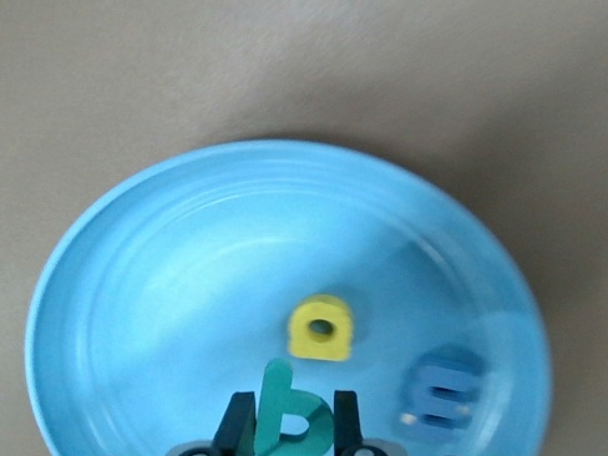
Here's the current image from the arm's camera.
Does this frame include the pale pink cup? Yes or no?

no

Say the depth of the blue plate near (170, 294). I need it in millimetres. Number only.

194

